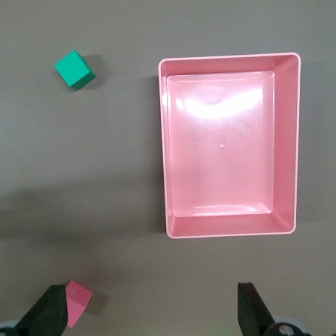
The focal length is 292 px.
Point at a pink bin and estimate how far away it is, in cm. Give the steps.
Position in the image: (287, 143)
Edges: (228, 56), (237, 235)
Apparent span = sqrt((237 - 228)^2 + (235 - 56)^2) = 179 px
Actual span: about 32.2 cm
Depth = focal length * actual span / apparent span = 292 * 32.2 / 179 = 52.5 cm
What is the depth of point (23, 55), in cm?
58.1
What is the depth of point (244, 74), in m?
0.58
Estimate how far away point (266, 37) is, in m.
0.57
